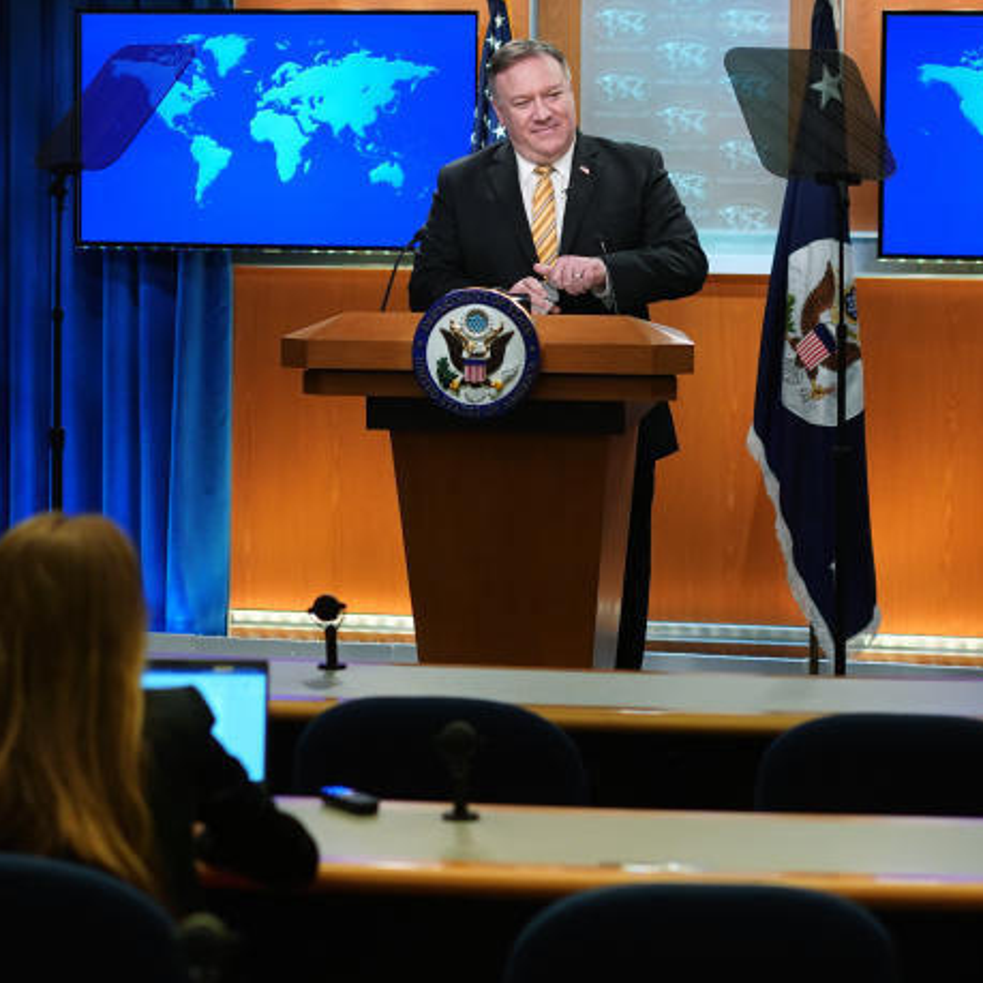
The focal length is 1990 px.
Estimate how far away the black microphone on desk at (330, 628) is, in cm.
359.2
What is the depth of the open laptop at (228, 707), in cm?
276.6
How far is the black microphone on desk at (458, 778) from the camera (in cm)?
242.0
